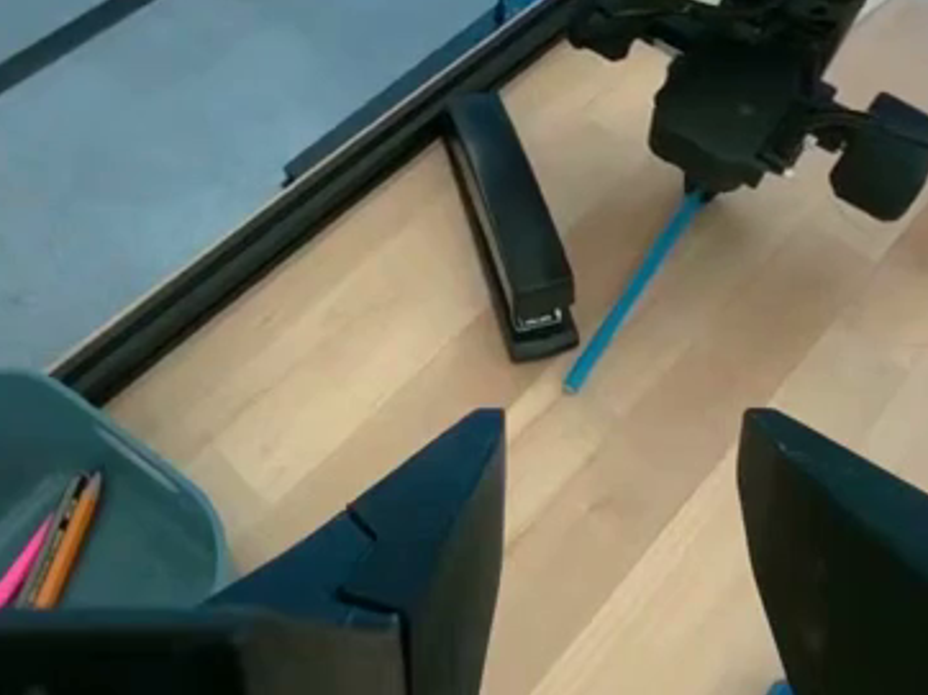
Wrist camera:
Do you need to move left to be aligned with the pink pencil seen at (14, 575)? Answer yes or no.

Yes

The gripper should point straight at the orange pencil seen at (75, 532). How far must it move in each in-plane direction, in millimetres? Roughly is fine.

218 mm left, 157 mm down

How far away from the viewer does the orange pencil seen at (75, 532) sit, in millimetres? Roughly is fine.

361 mm

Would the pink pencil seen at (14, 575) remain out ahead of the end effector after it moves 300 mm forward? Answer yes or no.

No

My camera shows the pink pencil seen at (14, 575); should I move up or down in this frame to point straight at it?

Down

